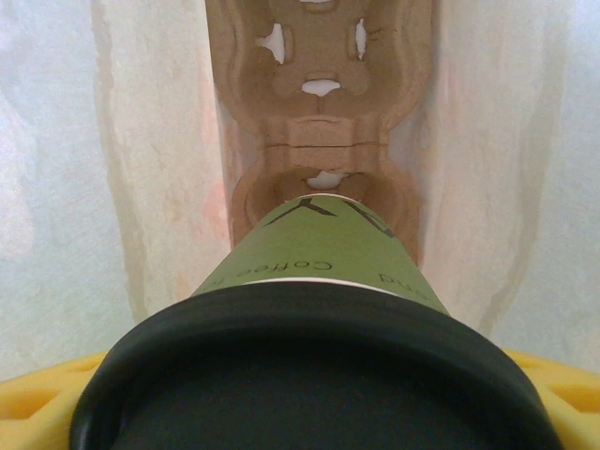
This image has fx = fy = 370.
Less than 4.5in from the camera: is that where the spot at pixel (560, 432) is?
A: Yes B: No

A

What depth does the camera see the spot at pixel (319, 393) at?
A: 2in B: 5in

A

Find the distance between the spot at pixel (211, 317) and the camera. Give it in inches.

2in.

